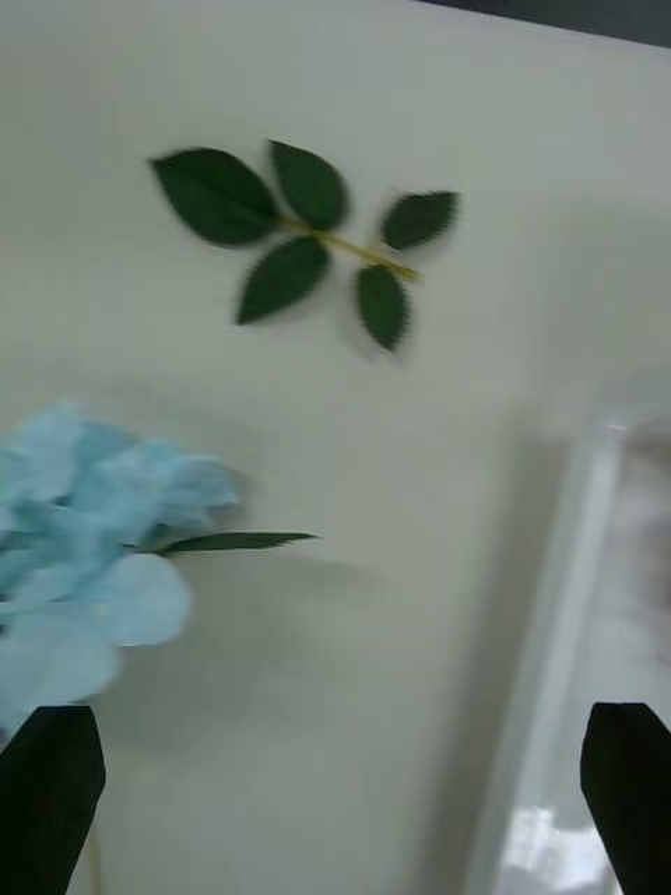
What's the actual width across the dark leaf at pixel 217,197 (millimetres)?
45mm
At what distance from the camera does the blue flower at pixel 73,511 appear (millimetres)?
213mm
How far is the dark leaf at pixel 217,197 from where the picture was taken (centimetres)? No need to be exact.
28cm
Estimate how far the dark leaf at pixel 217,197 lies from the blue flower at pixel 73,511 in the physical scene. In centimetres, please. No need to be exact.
17cm
